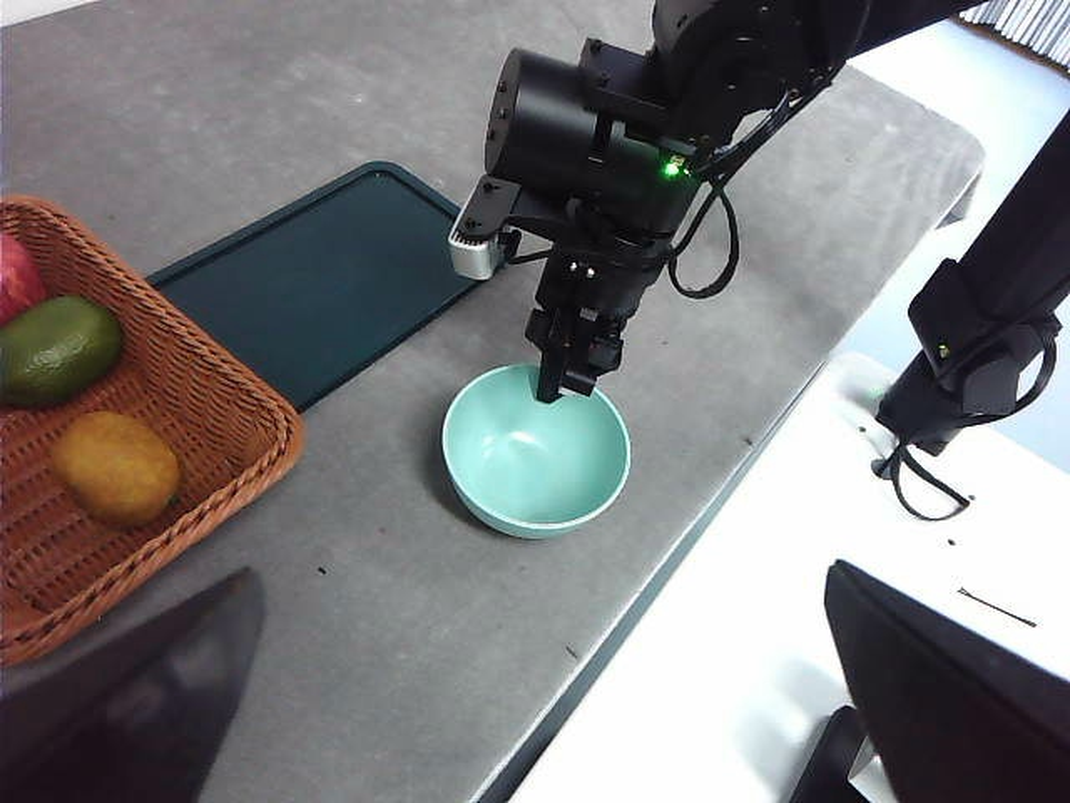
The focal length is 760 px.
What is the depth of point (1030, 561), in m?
0.55
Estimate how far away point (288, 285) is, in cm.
58.9
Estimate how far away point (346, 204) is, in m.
0.66
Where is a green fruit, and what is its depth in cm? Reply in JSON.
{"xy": [56, 350], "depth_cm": 45.4}
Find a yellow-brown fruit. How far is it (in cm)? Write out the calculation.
Pixel: (117, 467)
Edges: (72, 422), (161, 511)
Span in pixels = √((161 - 72)² + (511 - 422)²) = 126 px
Actual span ≈ 7.0 cm
Distance = focal length × actual span / span in pixels = 760 × 7.0 / 126 = 42.2 cm
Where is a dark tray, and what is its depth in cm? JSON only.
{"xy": [328, 276], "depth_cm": 60.1}
